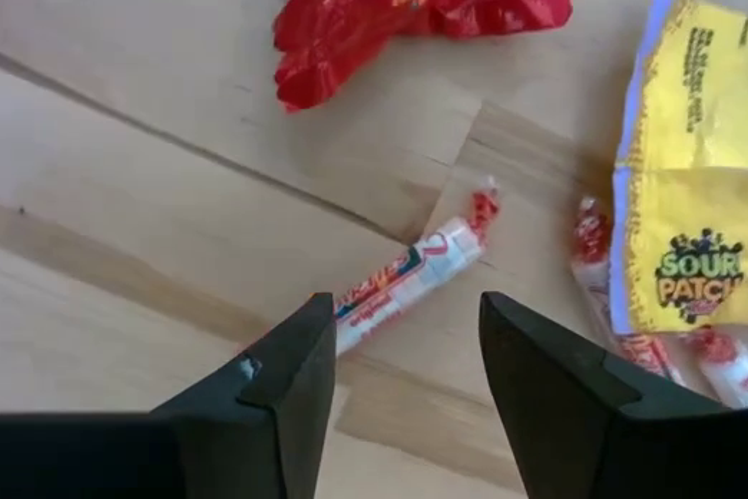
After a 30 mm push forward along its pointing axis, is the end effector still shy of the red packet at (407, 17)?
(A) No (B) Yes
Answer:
A
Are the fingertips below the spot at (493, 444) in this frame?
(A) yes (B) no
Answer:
B
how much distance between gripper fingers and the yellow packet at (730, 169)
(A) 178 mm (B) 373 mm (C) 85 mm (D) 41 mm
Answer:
C
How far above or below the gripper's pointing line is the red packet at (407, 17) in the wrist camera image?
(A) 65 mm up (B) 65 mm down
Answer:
A
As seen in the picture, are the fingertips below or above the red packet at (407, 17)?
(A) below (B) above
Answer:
A
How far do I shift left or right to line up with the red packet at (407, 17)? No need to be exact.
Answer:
3 mm to the left
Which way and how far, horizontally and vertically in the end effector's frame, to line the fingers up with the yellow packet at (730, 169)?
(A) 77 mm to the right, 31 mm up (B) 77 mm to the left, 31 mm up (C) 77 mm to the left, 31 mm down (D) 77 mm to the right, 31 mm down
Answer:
A
